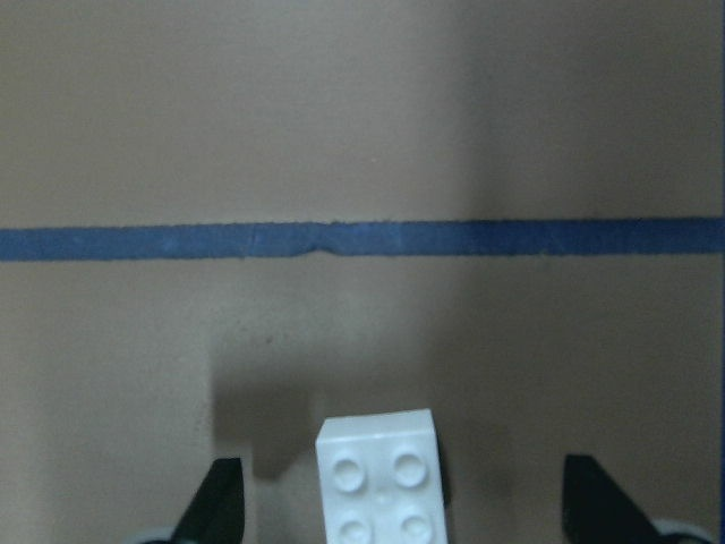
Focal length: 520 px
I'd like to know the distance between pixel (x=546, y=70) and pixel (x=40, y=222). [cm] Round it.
16 cm
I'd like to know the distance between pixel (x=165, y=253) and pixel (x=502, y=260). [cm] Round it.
10 cm
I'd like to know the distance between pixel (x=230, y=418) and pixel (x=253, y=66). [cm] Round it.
10 cm
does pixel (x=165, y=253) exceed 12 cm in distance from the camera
yes
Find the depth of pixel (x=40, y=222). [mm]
158 mm
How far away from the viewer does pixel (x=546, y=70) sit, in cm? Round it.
15 cm
